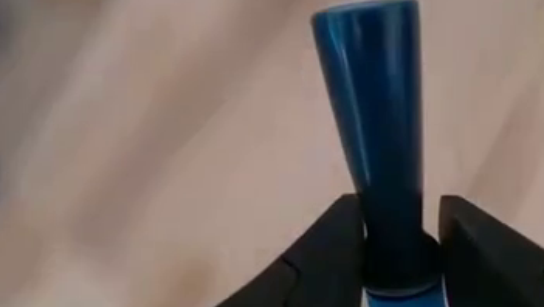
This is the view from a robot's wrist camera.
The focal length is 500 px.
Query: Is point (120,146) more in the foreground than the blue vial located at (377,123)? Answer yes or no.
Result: No.
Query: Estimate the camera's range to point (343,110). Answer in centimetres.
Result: Approximately 9.0 centimetres.
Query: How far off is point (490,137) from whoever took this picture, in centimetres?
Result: Approximately 20.2 centimetres.
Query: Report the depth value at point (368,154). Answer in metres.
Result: Approximately 0.090 metres.
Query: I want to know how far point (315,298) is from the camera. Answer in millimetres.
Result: Approximately 64 millimetres.
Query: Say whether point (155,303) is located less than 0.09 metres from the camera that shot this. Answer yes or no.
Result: No.
